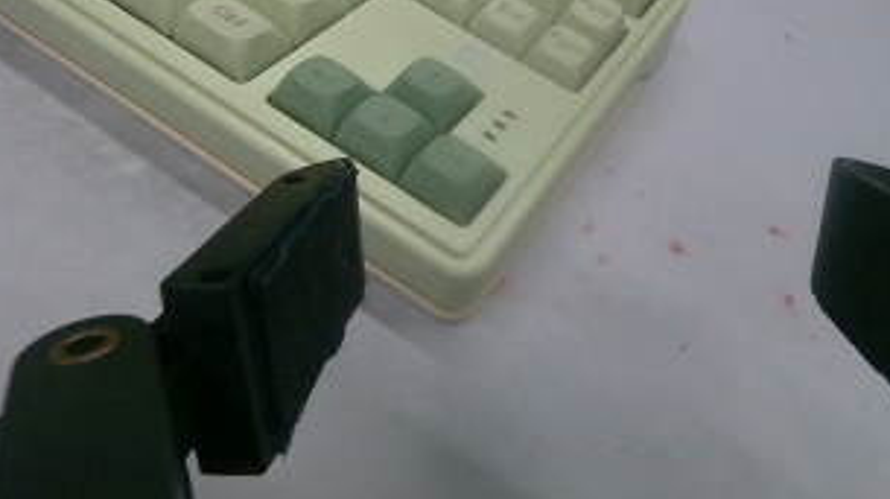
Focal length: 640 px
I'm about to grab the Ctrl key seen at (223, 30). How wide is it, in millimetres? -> ~22 mm
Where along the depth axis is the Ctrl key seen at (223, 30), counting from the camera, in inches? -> ~6 in
